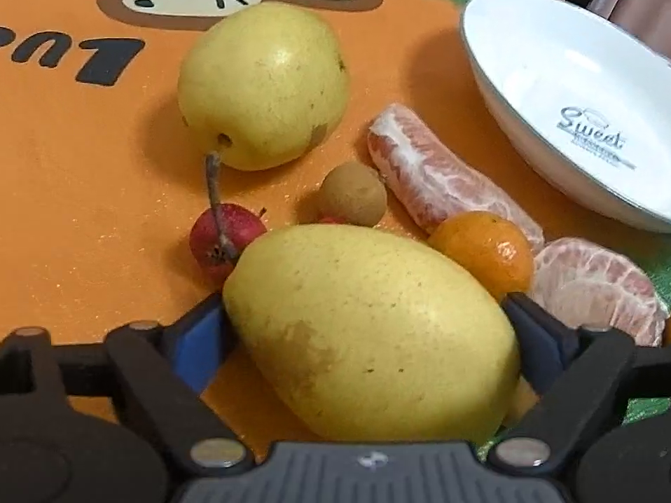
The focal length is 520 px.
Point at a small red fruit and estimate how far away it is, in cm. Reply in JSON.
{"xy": [241, 223], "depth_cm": 15.8}
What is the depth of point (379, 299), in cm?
11.0
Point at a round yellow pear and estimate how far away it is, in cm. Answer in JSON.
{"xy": [265, 80], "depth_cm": 17.0}
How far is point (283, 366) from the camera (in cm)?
11.1
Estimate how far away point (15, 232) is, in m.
0.154
